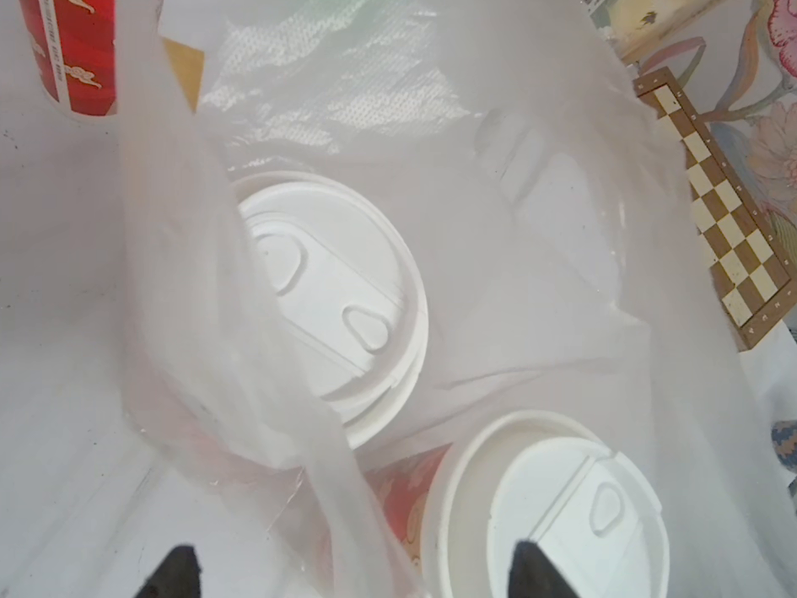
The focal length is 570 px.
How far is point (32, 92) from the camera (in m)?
0.344
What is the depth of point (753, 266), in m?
0.512
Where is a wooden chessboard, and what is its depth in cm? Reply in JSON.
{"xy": [756, 281], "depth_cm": 50.9}
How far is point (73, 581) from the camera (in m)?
0.274
